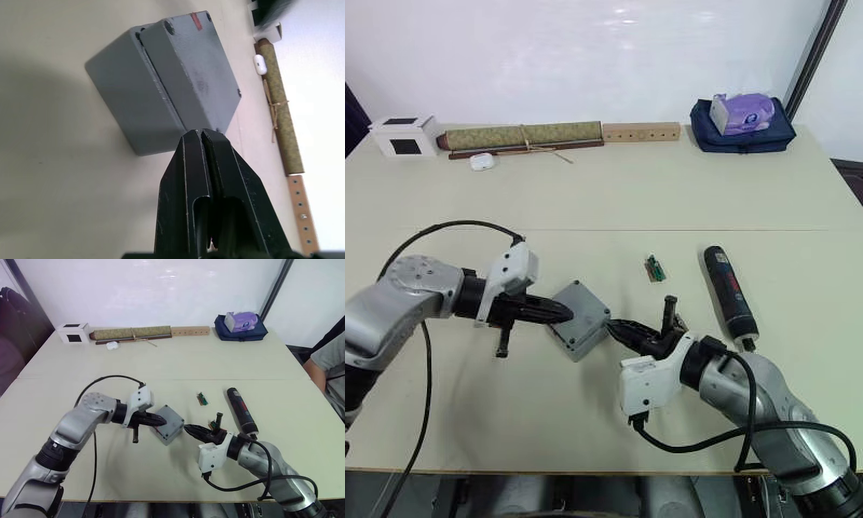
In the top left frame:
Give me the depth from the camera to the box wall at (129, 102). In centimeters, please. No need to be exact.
11 cm

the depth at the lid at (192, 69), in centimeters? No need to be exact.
11 cm

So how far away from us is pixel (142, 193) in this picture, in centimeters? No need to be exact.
12 cm

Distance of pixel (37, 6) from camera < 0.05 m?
no

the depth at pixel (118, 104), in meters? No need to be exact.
0.12 m

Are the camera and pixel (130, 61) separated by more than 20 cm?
no

